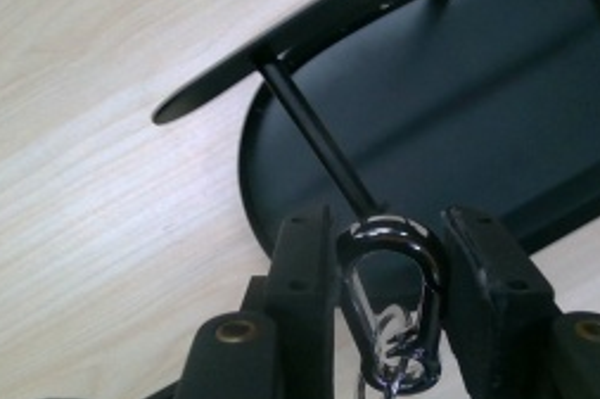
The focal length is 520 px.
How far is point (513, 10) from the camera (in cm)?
27.8
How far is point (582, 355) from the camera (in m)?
0.066
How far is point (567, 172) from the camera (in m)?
0.290
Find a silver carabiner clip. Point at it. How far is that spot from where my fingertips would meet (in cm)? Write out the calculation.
Where the fingertips would meet: pixel (383, 250), depth ≈ 11.4 cm
Silver carabiner clip: pixel (397, 378), depth ≈ 10.8 cm
Ahead = object depth - fingertip depth = 10.8 - 11.4 = -0.6 cm
Right of the fingertips ≈ 0.3 cm
Down from the fingertips ≈ 2.6 cm
Distance = √(ahead² + right² + down²) = √((-0.6)² + 0.3² + 2.6²) = 2.7 cm
